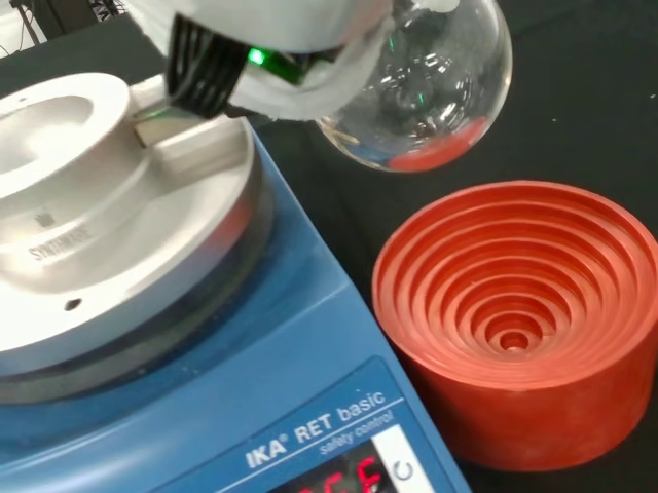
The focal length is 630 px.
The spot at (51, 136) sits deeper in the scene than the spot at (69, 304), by 3.8 cm.
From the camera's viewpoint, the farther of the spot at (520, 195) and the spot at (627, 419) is the spot at (520, 195).
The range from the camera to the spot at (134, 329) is 19.3 cm.
